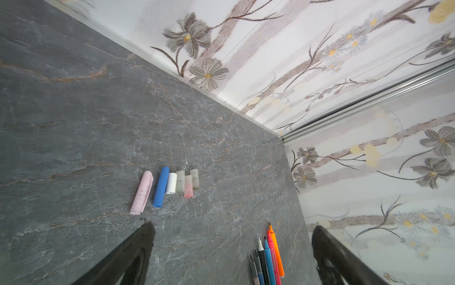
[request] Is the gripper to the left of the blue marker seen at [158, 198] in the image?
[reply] no
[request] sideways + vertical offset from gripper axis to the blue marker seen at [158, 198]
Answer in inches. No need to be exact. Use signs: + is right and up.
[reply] [-4, -4]
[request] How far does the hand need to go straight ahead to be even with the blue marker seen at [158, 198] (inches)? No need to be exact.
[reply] 5
